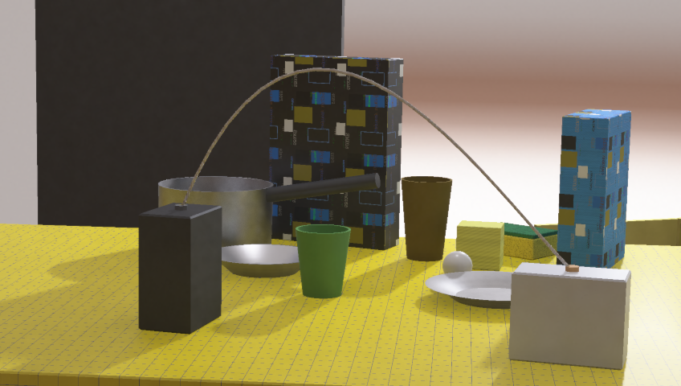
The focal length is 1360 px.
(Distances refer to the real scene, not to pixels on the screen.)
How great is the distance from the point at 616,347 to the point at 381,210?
68.7 cm

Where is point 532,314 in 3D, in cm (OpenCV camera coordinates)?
(19.7, 12.5, 139.8)

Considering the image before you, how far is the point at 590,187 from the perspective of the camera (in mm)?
1854

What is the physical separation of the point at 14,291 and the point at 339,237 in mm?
411

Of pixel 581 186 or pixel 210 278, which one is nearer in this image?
pixel 210 278

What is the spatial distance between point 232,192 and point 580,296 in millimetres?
687

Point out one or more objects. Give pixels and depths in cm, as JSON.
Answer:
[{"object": "cup", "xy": [426, 215], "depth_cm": 192.7}]

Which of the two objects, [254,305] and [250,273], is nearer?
[254,305]

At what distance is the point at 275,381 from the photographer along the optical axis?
51.88 inches

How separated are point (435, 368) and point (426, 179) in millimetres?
643

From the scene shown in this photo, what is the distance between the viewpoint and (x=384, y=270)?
187.2cm

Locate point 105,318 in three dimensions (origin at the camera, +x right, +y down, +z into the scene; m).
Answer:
(-0.270, 0.144, 1.561)

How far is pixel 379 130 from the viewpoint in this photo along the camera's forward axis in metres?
2.002

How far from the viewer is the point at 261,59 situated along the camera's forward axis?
3704mm

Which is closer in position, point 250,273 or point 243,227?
point 250,273

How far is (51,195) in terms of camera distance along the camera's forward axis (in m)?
3.809

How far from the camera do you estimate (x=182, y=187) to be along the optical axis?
6.794ft

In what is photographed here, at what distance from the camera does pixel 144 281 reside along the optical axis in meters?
1.502
